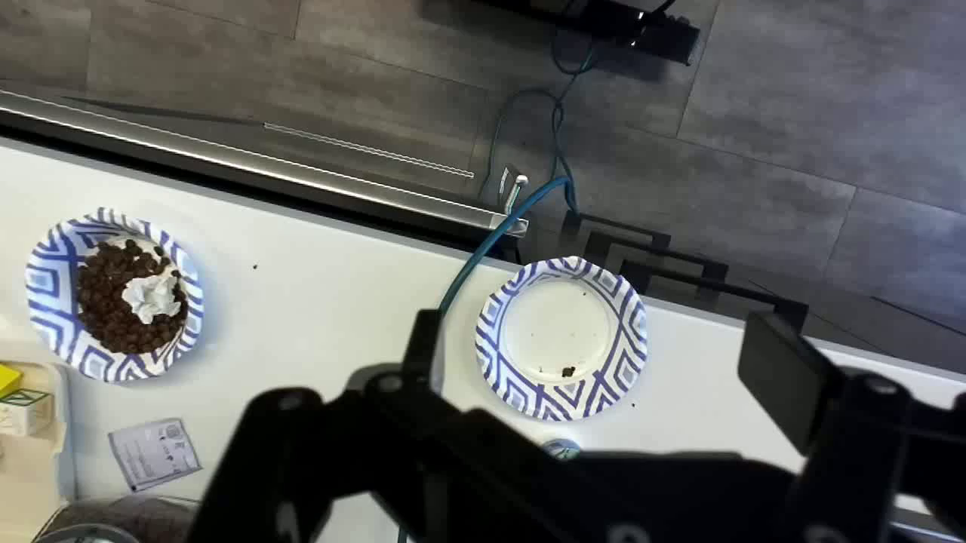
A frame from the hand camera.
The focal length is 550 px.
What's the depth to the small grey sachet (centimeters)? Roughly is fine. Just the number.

54

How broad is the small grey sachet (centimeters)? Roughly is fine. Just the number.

8

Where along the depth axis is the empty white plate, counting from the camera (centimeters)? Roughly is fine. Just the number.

51

